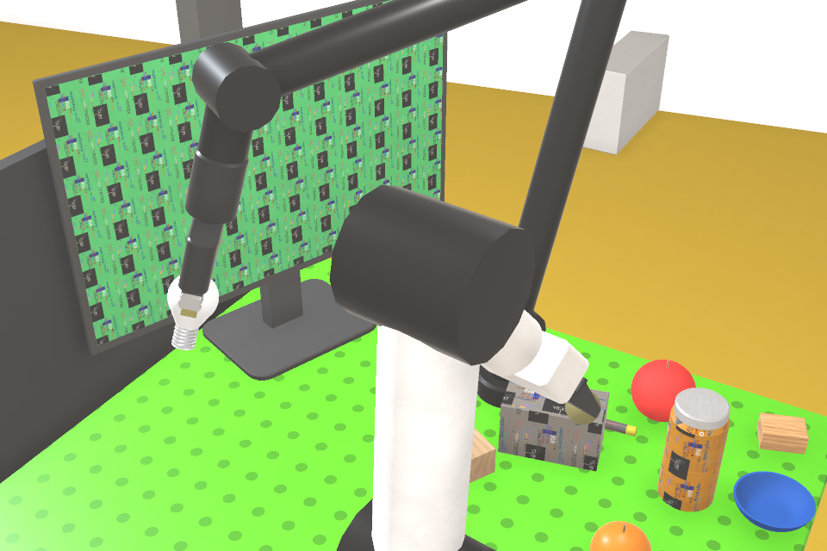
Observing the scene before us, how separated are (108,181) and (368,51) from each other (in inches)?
15.84

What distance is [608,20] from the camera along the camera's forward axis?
3.752 ft

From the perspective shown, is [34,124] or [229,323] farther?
[34,124]

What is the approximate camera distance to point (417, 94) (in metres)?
1.485

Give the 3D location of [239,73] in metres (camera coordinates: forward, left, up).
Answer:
(0.922, 0.157, 0.182)

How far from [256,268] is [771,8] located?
299.4cm

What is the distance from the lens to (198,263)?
38.91 inches

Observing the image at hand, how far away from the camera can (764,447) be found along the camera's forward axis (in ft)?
4.264

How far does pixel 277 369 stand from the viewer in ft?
4.672

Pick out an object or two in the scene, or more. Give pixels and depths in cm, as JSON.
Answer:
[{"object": "box", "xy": [549, 430], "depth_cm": 125.4}, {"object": "jar", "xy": [693, 449], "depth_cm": 115.3}]

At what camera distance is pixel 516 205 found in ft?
11.360

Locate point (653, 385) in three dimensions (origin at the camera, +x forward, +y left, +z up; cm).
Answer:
(130.8, -30.7, -14.0)

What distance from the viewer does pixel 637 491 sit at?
4.066 feet

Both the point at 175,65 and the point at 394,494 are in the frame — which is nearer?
the point at 394,494

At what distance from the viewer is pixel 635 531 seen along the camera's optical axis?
3.625 ft

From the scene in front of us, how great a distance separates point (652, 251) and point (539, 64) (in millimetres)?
1304

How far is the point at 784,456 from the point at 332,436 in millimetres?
575

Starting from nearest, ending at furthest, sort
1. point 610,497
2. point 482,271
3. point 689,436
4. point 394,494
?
1. point 482,271
2. point 394,494
3. point 689,436
4. point 610,497
